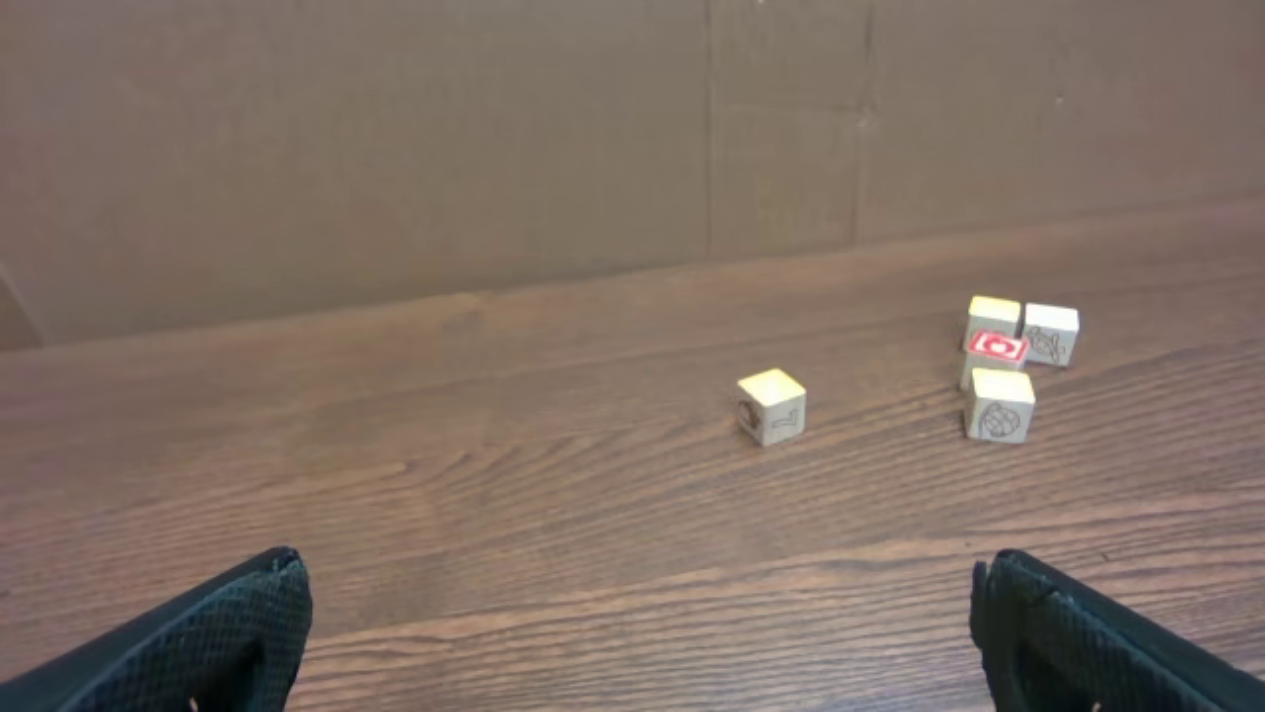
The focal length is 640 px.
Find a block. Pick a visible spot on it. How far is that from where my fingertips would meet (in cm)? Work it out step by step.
Where the fingertips would meet: at (628, 585), depth ≈ 9.5 cm
Block: at (771, 394), depth ≈ 37.5 cm
Ahead = object depth − fingertip depth = 37.5 − 9.5 = 28.0 cm
Right of the fingertips ≈ 8.0 cm
Down from the fingertips ≈ -1.3 cm
Straight-line distance = √(ahead² + right² + down²) = √(28.0² + 8.0² + (-1.3)²) = 29.1 cm
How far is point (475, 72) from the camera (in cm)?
53.4
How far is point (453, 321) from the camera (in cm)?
56.2
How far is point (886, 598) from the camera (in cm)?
28.4
